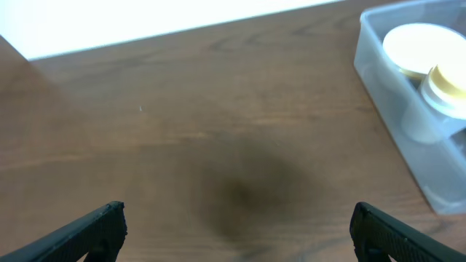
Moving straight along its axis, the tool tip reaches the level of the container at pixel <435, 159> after 14.5 cm.
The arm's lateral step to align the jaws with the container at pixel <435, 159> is 21.8 cm to the right.
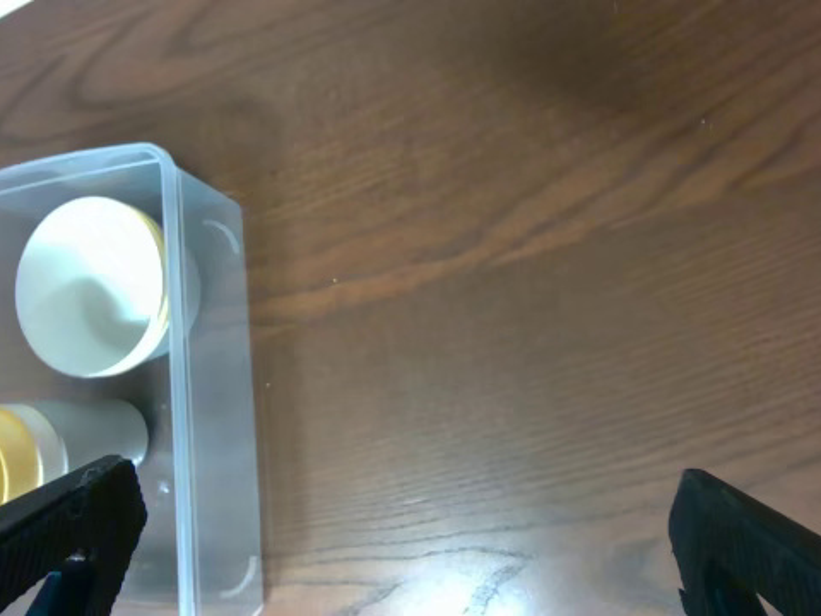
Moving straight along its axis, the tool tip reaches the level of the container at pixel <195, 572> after 13.6 cm.
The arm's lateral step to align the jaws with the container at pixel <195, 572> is 10.9 cm to the left.
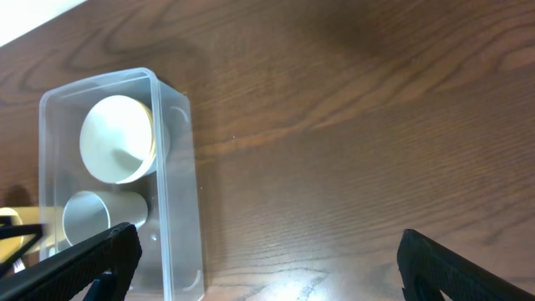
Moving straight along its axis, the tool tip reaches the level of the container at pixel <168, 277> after 13.8 cm.
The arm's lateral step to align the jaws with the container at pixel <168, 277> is 10.7 cm to the left.
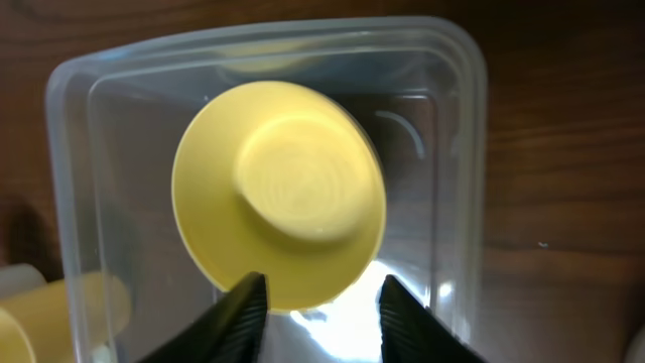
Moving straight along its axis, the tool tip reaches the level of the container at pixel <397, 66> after 12.7 cm.
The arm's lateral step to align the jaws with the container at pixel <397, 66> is 4.4 cm to the right.
